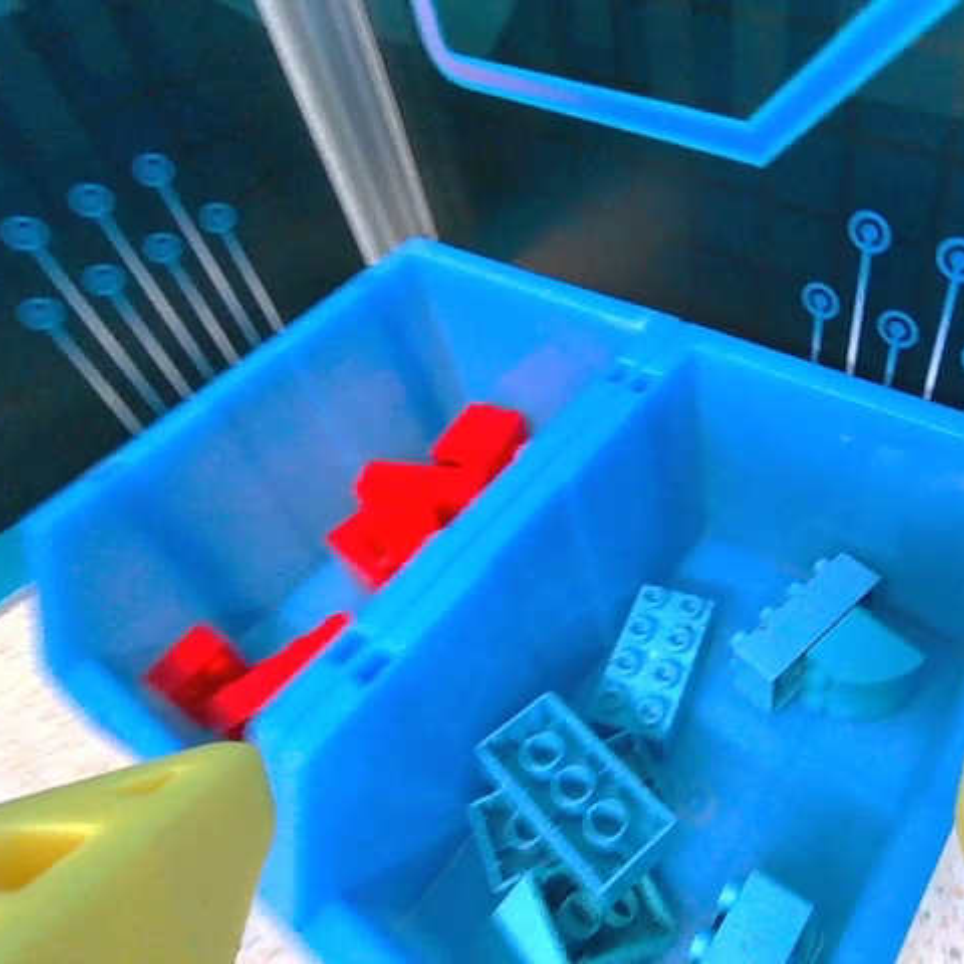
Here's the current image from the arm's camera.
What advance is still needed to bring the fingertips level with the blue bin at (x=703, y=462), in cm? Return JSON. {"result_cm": 23.4}
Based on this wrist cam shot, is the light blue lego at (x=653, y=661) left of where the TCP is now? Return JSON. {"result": false}
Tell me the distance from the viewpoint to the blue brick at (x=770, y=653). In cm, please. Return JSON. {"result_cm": 29.3}
